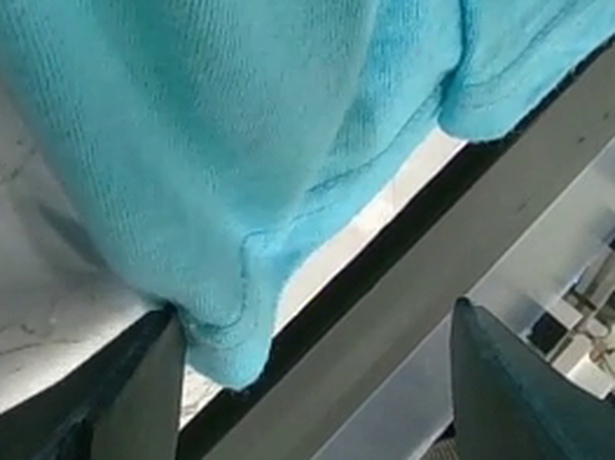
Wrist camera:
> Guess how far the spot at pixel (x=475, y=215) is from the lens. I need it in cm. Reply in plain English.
Seen from the camera, the spot at pixel (x=475, y=215) lies at a depth of 30.5 cm.
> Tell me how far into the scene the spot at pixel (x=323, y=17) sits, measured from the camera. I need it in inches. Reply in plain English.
The camera sees the spot at pixel (x=323, y=17) at a depth of 4.3 in.
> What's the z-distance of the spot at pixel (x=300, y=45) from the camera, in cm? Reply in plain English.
The estimated depth of the spot at pixel (x=300, y=45) from the camera is 11.0 cm.
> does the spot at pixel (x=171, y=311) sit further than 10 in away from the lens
No.
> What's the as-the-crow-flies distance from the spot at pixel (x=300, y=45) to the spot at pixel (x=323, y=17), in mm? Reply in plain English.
The straight-line distance between the spot at pixel (x=300, y=45) and the spot at pixel (x=323, y=17) is 4 mm.
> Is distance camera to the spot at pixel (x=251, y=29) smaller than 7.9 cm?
No.
